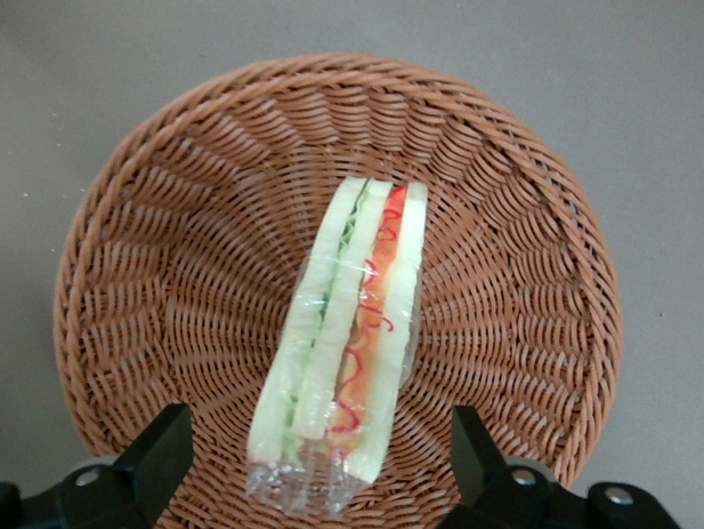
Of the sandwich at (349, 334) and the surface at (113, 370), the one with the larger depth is the surface at (113, 370).
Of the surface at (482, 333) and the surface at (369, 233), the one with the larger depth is the surface at (482, 333).
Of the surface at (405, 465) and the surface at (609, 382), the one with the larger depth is the surface at (405, 465).
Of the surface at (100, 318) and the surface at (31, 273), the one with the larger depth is the surface at (31, 273).
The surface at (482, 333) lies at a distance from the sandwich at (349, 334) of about 11.3 cm.
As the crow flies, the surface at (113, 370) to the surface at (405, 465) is 18.5 cm.
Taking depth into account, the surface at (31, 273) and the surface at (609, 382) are 34.6 cm apart.
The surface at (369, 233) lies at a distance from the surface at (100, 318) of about 15.8 cm.
